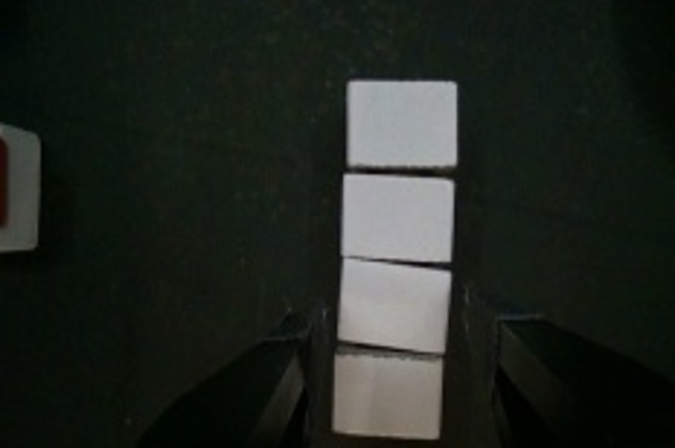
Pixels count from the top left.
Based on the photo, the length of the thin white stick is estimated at 37mm.
